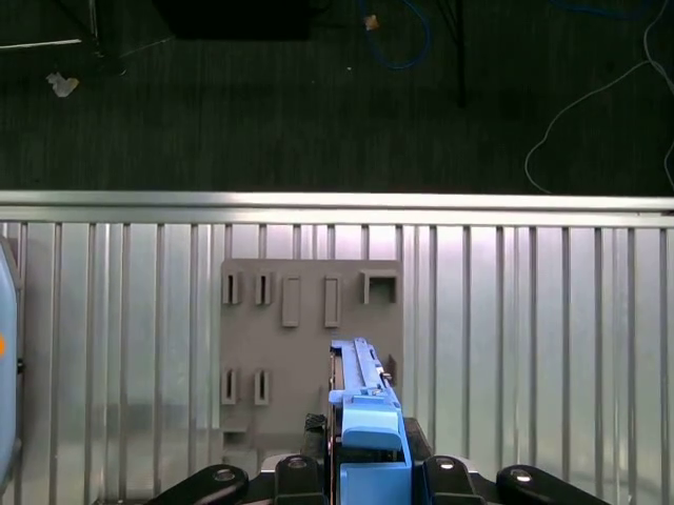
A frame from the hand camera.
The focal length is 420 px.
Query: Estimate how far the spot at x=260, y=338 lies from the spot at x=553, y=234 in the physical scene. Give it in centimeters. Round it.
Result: The distance is about 37 cm.
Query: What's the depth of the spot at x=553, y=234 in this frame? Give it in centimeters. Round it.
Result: 49 cm from the camera.
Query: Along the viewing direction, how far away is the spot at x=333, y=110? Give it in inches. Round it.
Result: Estimated at 52 in.
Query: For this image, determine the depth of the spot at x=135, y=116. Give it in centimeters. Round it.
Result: Approximately 131 cm.
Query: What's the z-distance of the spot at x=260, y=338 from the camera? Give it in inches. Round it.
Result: Looks like 19 in.
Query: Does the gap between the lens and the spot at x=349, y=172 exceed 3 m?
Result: no
